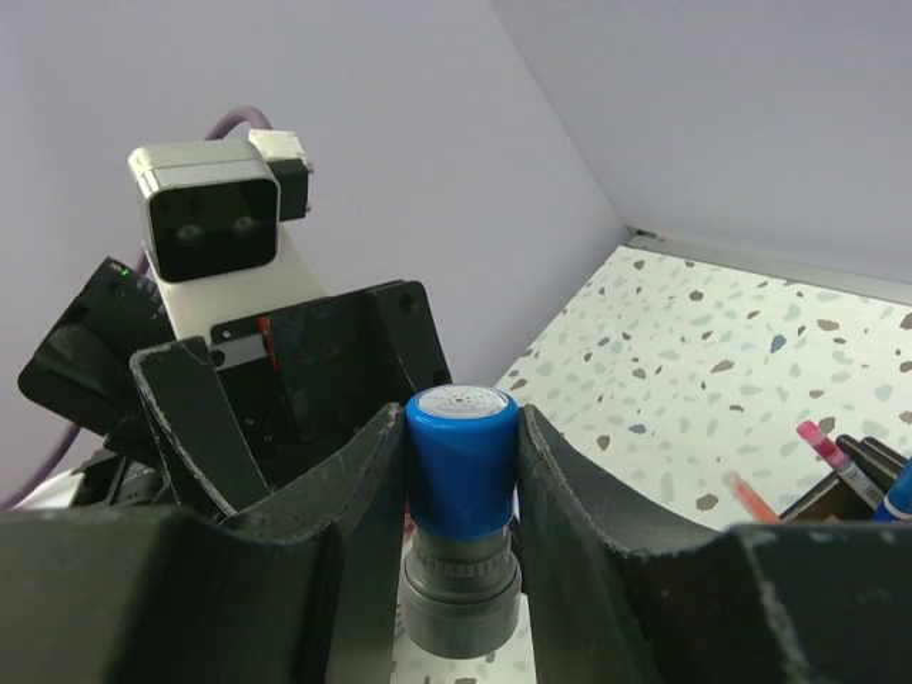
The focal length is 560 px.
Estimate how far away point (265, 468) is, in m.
0.20
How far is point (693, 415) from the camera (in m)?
0.54
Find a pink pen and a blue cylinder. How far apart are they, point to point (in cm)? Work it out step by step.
Pink pen: at (844, 466), depth ≈ 28.3 cm
Blue cylinder: at (463, 426), depth ≈ 12.4 cm
Difference across the image ≈ 19.8 cm
Depth difference = 28.3 − 12.4 = 15.9 cm
Distance = √(difference across the image² + depth difference²) = √(19.8² + 15.9²) = 25.4 cm
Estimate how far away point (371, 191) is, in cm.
64.8
